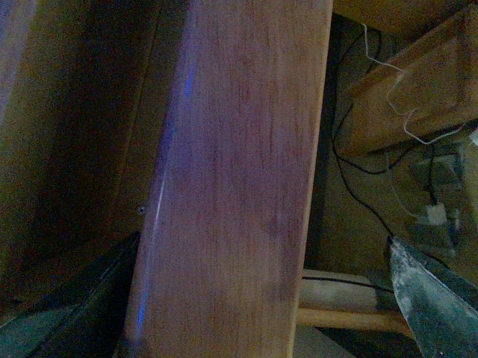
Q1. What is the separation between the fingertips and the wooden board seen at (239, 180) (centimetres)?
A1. Estimated at 3.2 cm.

